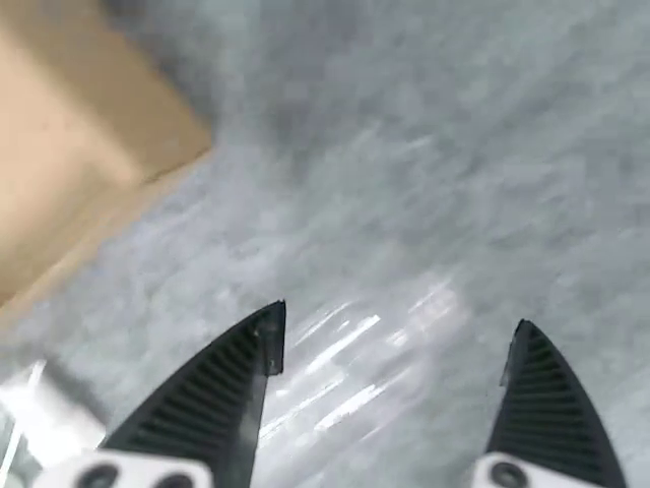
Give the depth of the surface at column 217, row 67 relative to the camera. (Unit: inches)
approx. 5.4 inches
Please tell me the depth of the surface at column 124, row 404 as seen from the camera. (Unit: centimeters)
approx. 19.3 centimeters
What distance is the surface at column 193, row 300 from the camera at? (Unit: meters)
approx. 0.170 meters
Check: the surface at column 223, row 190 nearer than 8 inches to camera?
yes
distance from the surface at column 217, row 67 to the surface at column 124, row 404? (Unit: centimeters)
approx. 14.2 centimeters
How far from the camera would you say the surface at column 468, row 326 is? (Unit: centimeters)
approx. 16.3 centimeters
